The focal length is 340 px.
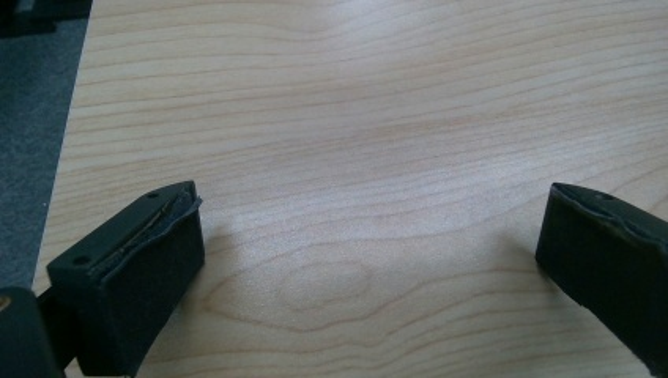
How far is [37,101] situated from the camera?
83.6 centimetres

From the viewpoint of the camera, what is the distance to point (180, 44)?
0.131 metres

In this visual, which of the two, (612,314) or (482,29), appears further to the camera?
(482,29)

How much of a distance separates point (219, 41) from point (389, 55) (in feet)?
0.214

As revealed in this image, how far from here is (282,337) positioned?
3.50 inches

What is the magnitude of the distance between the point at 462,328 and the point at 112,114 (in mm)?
131

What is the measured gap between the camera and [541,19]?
0.134 metres

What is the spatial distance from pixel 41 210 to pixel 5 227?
2.77 inches

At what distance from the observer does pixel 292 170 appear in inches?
4.27

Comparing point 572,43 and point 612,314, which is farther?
point 572,43

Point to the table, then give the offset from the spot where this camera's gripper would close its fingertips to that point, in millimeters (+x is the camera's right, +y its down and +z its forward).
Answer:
(355, 158), offset (-3, -12, -2)

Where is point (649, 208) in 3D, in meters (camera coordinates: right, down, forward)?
(0.094, 0.006, 0.101)

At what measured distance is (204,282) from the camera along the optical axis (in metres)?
0.095

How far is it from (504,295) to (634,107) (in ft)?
0.274

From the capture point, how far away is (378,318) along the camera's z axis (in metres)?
0.091

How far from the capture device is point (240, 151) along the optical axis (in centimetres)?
11.2

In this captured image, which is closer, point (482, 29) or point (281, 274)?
point (281, 274)

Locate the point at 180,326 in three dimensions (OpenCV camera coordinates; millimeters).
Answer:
(-41, 37, 90)
